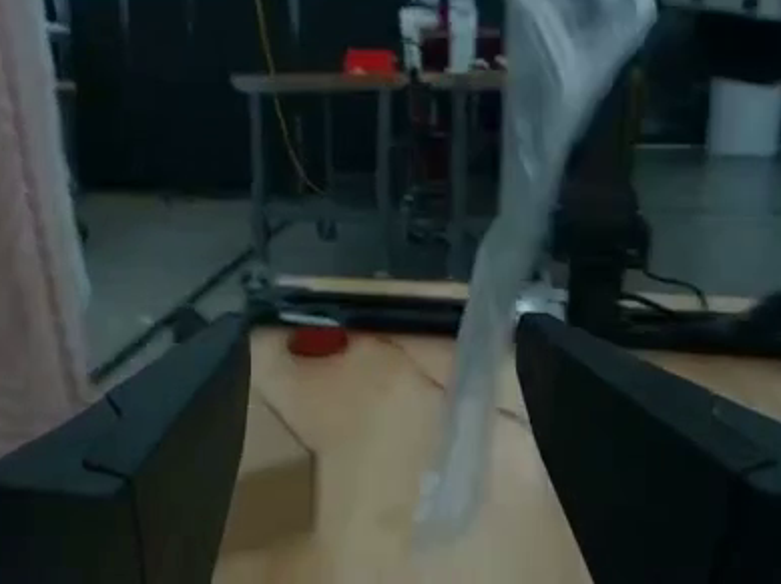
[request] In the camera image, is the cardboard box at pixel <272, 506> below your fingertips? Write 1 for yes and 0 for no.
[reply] 1
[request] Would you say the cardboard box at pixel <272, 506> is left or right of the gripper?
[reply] left
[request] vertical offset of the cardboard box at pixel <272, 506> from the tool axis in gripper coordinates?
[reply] down by 23.2 cm
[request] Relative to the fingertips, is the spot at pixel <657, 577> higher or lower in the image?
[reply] lower
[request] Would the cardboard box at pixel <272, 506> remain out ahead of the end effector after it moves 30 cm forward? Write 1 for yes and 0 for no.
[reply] 0
